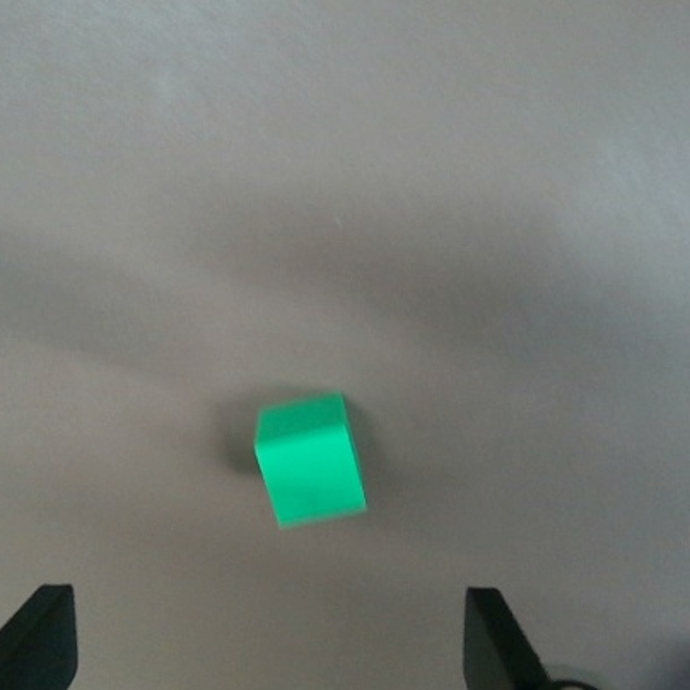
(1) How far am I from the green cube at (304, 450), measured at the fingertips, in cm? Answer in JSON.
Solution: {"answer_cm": 7.6}
